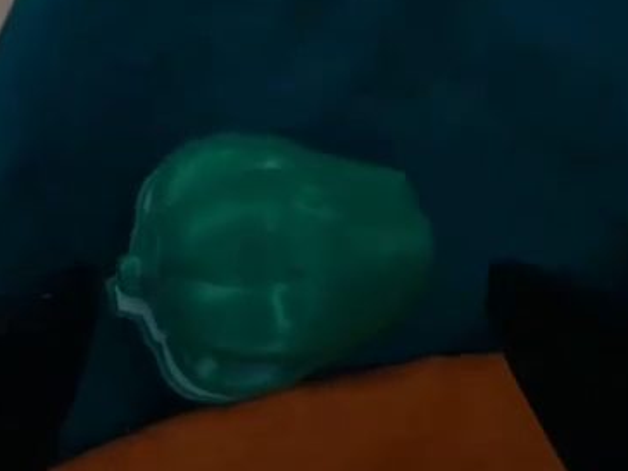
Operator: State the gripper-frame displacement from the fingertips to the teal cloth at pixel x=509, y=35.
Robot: 47 mm right, 46 mm up, 28 mm forward
